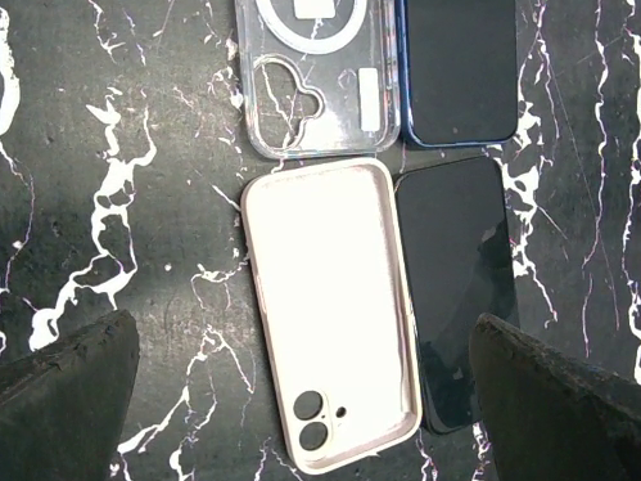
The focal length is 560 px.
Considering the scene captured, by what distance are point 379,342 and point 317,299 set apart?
0.043 metres

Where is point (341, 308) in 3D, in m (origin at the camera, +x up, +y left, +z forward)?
(-0.034, -0.010, 0.280)

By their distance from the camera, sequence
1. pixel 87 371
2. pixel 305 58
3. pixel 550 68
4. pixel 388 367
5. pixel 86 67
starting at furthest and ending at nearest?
1. pixel 550 68
2. pixel 388 367
3. pixel 305 58
4. pixel 86 67
5. pixel 87 371

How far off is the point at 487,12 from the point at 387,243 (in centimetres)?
13.0

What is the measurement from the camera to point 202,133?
0.812ft

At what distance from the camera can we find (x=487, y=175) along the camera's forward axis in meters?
0.307

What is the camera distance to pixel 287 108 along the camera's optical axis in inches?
10.27

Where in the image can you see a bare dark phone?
[456,282]

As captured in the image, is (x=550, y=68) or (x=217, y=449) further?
(x=550, y=68)

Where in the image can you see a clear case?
(316, 49)

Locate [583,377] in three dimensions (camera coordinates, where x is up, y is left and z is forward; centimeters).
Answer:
(-2.4, -4.6, 9.7)

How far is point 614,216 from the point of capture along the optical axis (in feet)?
1.150

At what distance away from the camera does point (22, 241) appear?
224 millimetres

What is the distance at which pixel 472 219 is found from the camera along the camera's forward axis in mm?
304

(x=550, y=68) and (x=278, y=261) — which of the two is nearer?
(x=278, y=261)

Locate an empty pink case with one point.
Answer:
(329, 311)

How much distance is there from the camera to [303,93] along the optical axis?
26.3 centimetres

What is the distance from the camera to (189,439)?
259 mm

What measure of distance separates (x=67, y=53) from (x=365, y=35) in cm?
13.5

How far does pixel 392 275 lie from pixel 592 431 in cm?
20.4
